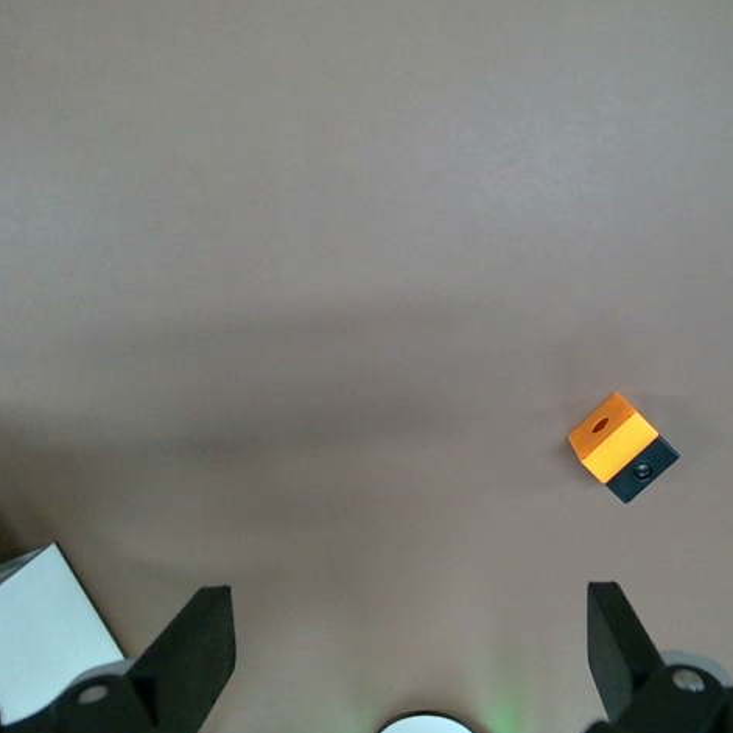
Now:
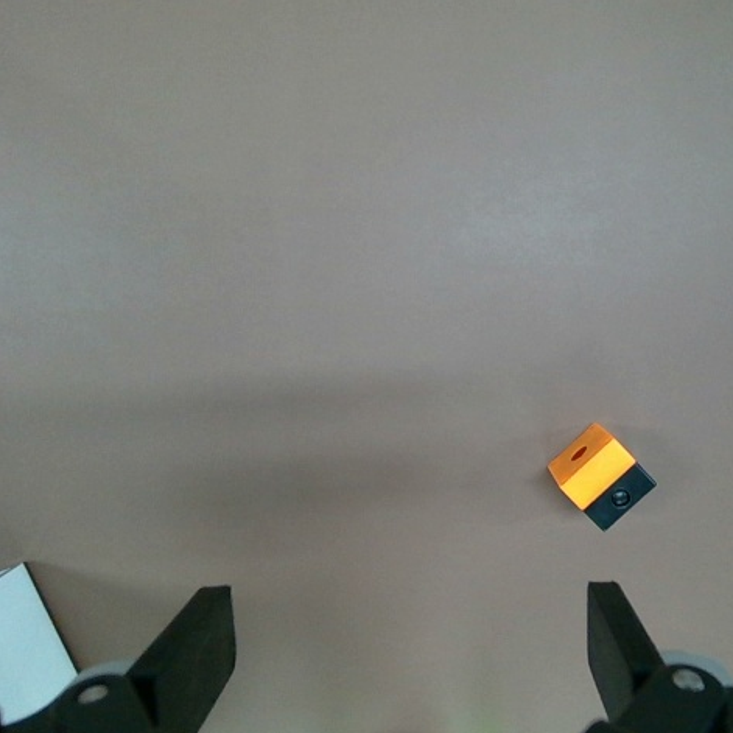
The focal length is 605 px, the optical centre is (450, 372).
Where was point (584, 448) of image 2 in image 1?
[605, 420]
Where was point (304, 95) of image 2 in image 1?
[301, 56]
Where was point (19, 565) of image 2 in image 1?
[50, 545]
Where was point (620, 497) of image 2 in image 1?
[642, 470]
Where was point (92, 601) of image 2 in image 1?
[123, 576]
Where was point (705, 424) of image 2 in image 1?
[731, 390]
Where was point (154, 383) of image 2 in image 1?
[167, 365]
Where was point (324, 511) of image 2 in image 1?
[344, 486]
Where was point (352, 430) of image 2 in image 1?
[368, 406]
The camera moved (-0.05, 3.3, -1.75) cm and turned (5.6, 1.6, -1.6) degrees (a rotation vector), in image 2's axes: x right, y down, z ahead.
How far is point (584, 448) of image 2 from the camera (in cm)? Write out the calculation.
In image 1: (605, 420)
Lens distortion: small
With the camera's turn undone = (605, 420) rotated by (-5.6, -1.6, 1.6) degrees = (587, 484)
Parallax in y = 484 - 448 = 36 px
Pixels from centre = 484 - 372 = 112 px
Depth = (focal length * move down - pixels from centre * move ahead) / parallax = (605 * 3.3 - 112 * (-1.75)) / 36 = (1996.5 - (-196)) / 36 = 2192.5 / 36 = 60.9 cm
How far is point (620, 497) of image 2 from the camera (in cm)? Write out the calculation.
In image 1: (642, 470)
Lens distortion: small
With the camera's turn undone = (642, 470) rotated by (-5.6, -1.6, 1.6) degrees = (624, 536)
Parallax in y = 536 - 497 = 39 px
Pixels from centre = 536 - 372 = 164 px
Depth = (focal length * move down - pixels from centre * move ahead) / parallax = (605 * 3.3 - 164 * (-1.75)) / 39 = (1996.5 - (-287)) / 39 = 2283.5 / 39 = 58.6 cm
